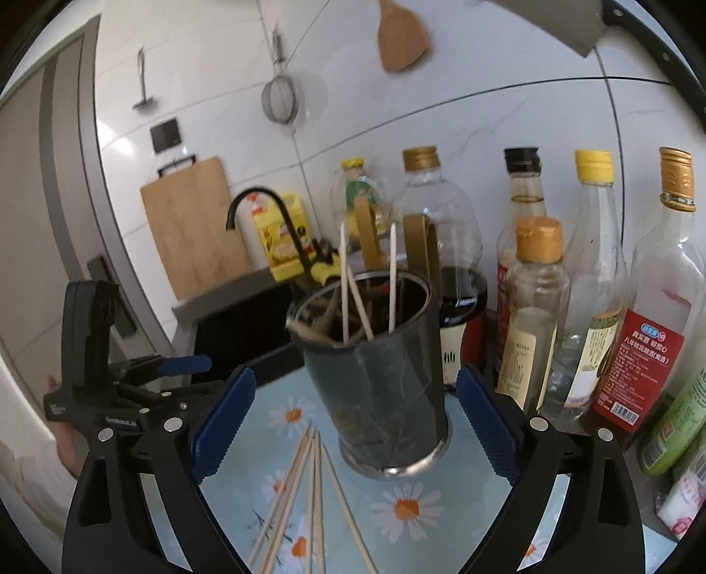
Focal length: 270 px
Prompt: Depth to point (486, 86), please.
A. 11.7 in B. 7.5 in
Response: B

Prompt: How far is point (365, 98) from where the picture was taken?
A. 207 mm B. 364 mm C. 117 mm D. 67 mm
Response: B

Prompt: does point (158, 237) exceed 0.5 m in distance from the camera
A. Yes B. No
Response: A

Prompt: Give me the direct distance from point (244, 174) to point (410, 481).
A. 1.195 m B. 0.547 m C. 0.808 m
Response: C

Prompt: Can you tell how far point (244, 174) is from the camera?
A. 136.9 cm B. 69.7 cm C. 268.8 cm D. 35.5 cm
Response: B

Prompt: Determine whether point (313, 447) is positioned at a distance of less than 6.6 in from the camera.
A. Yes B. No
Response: B

